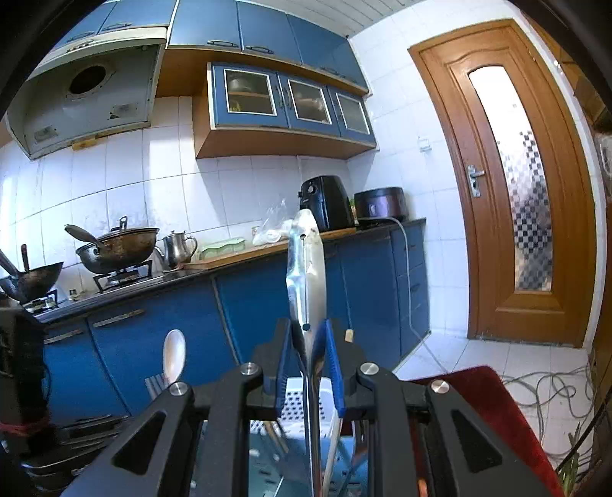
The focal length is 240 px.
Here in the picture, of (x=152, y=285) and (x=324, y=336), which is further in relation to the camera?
(x=152, y=285)

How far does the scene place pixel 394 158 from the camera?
4.409 feet

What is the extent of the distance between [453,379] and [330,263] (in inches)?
23.75

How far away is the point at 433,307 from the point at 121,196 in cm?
188.4

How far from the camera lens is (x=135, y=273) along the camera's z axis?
658 mm

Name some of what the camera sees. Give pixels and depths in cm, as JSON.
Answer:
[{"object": "metal spatula-like utensil", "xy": [306, 268], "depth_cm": 13.6}]

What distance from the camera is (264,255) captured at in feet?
2.16

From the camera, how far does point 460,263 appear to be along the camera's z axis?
1.18 metres

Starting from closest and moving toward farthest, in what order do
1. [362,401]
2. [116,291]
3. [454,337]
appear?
[362,401]
[116,291]
[454,337]

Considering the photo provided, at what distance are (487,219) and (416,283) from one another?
56.9 centimetres

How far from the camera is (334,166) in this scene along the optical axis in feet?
5.13

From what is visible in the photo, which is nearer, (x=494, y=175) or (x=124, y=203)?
(x=124, y=203)

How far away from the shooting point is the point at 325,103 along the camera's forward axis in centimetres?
111.3

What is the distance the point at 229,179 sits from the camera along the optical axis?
1120 mm

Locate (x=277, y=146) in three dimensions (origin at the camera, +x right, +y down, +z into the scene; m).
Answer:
(-0.158, -0.646, 1.159)

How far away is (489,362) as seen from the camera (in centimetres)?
91.0

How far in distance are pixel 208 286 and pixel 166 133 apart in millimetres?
906

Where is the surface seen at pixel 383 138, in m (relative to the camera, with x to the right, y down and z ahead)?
(0.518, -0.854, 1.354)
